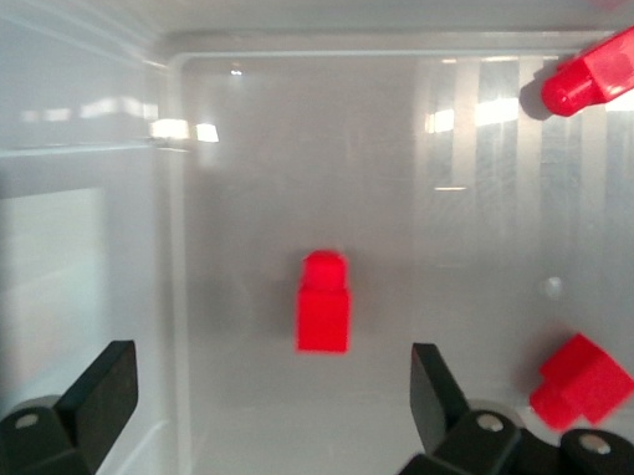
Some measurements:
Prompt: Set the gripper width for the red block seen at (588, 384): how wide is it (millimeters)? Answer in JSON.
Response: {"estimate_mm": 56}

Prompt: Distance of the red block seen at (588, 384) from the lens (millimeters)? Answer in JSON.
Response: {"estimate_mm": 288}

